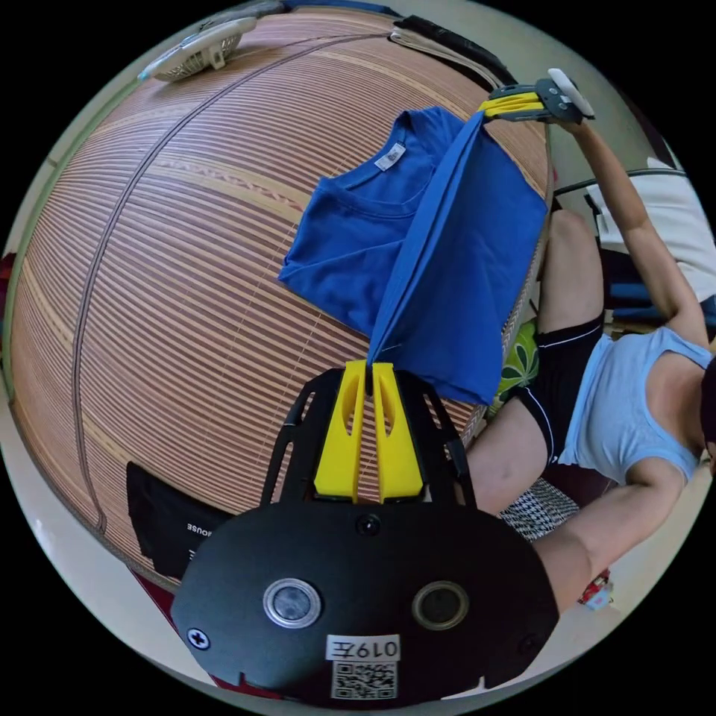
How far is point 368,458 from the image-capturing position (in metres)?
0.37

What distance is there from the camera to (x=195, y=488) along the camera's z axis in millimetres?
337

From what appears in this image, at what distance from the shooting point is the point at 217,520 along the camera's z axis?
0.35m

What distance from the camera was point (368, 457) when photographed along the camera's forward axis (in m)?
0.37
